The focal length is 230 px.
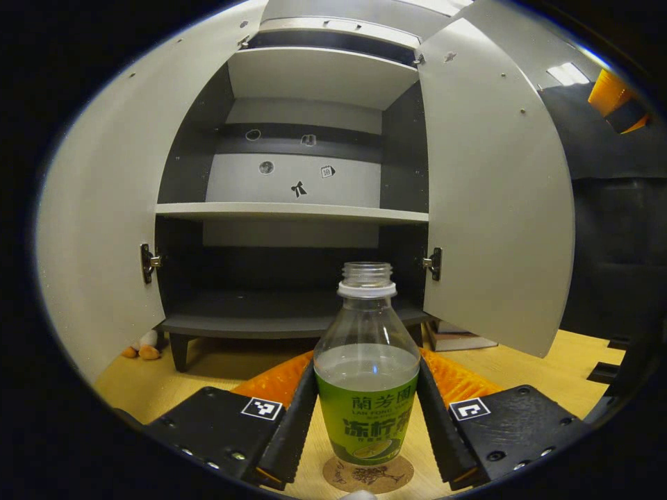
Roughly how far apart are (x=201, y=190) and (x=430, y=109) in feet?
1.802

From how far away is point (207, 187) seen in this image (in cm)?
50.2

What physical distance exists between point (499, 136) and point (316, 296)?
49.3cm

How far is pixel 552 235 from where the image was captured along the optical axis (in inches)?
5.66

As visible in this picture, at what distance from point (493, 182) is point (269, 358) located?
20.62 inches

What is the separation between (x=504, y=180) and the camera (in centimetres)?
20.2

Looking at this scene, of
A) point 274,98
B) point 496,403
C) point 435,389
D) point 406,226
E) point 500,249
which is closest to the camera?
point 496,403

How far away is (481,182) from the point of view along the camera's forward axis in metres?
0.241

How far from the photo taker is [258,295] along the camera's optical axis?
48.9 cm

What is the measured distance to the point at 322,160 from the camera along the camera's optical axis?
576 mm

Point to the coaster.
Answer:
(367, 474)

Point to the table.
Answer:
(549, 368)

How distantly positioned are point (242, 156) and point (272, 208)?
1.184 feet

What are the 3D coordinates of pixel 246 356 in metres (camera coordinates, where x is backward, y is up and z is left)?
(-0.404, -0.251, 0.196)

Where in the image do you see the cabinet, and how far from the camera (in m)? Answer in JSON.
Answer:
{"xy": [292, 212], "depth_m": 0.299}

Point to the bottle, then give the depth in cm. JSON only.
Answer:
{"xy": [367, 368], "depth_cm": 9.3}

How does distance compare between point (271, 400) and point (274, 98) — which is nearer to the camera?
point (271, 400)

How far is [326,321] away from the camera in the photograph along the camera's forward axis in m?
0.359

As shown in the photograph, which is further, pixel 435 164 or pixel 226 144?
pixel 226 144

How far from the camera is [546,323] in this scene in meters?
0.142

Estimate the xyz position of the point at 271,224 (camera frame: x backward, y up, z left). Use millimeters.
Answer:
(-557, 73, 160)
